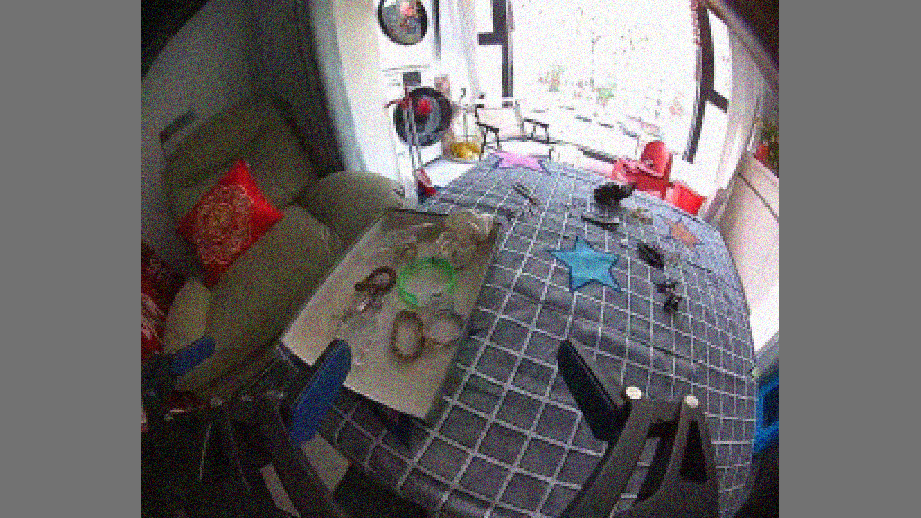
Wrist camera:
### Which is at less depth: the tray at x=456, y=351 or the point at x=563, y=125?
tray at x=456, y=351

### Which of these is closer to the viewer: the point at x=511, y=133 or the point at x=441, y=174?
point at x=511, y=133

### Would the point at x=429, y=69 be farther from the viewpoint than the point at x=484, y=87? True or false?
False.

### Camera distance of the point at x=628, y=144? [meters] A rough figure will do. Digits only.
1.5

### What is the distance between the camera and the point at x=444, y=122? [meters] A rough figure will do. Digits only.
1.7

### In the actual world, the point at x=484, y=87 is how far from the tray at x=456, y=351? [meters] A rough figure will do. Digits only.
2.3

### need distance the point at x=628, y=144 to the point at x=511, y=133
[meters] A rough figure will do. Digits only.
1.1

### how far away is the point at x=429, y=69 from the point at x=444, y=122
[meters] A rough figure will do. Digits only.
0.5

